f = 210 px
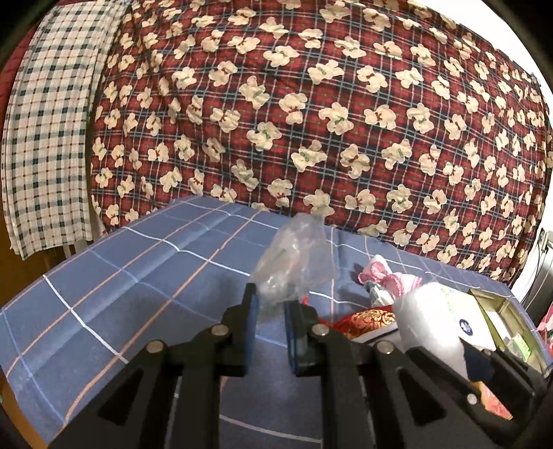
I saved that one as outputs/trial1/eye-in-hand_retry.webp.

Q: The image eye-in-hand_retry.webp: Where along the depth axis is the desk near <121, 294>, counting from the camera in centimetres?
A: 18.7 cm
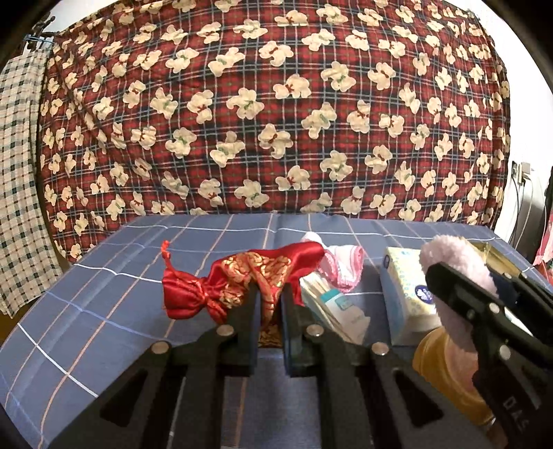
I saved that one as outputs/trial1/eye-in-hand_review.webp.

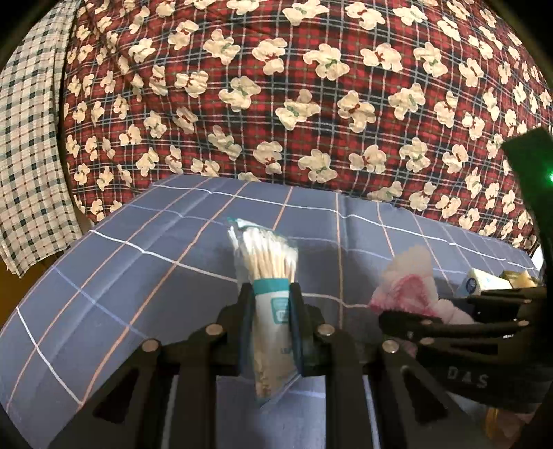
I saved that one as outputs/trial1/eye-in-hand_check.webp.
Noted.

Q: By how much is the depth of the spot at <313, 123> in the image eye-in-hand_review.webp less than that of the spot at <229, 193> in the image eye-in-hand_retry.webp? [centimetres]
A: 15.6 cm
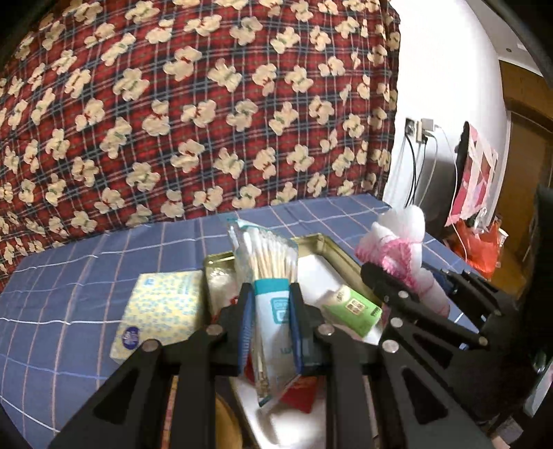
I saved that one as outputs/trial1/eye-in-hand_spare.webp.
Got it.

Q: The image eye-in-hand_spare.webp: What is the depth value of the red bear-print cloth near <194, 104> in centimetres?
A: 34.7 cm
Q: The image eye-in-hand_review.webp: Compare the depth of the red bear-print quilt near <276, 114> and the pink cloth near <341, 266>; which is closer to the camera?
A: the pink cloth
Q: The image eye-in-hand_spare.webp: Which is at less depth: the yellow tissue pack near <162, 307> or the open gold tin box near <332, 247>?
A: the yellow tissue pack
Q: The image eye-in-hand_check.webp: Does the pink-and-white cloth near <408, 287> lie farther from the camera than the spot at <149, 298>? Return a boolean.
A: false
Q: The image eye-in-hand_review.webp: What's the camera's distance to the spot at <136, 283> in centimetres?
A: 25.3 cm
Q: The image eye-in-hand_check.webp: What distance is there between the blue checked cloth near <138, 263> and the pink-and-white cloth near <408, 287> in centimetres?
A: 25.9 cm
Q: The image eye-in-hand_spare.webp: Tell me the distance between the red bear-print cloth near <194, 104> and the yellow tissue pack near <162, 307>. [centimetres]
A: 37.8 cm
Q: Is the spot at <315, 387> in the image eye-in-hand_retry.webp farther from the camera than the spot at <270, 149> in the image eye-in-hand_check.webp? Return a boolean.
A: false
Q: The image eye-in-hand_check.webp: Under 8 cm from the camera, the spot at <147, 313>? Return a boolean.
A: false
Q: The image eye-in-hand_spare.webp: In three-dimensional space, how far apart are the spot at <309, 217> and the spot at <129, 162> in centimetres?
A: 42.8 cm
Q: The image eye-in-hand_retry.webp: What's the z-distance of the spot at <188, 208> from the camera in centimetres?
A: 44.5 cm
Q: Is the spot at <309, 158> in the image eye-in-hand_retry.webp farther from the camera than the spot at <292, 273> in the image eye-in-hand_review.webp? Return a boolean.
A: true
